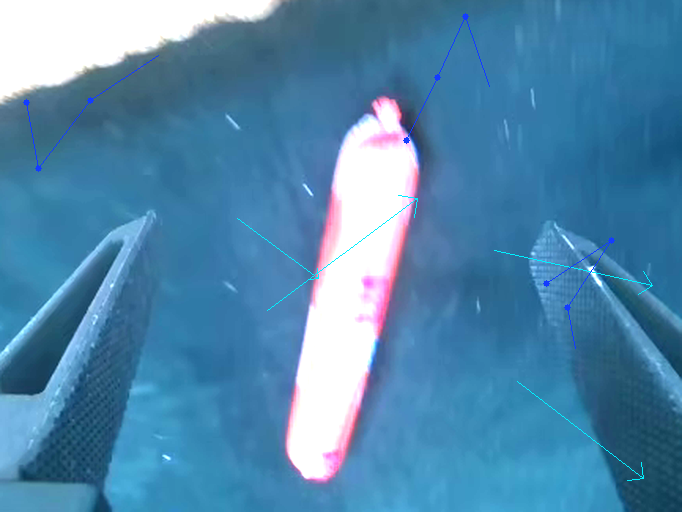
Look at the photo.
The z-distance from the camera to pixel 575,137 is 8 inches.
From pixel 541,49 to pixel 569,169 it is 2 inches.
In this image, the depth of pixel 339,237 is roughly 8 inches.
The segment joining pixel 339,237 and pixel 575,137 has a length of 4 inches.
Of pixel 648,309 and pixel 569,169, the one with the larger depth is pixel 569,169.
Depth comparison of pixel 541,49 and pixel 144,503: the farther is pixel 144,503.
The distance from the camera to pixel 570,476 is 11 inches.
